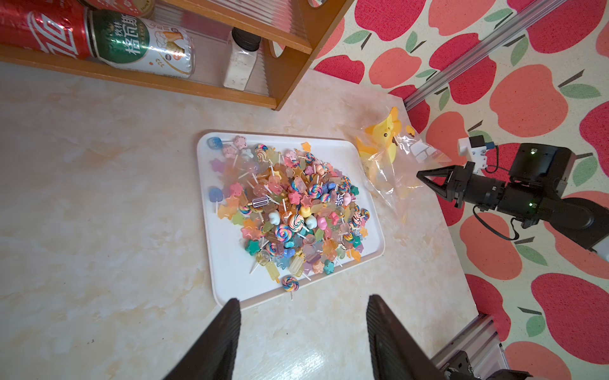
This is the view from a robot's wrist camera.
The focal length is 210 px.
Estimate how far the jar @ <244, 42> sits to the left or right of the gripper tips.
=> Left 8.4cm
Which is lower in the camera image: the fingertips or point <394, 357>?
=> Point <394, 357>
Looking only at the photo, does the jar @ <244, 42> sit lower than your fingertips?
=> No
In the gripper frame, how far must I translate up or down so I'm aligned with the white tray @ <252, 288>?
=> Down 19.3cm
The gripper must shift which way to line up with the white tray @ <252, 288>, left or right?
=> Left
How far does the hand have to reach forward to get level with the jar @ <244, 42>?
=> 31.4cm
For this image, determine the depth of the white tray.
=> 32.9cm
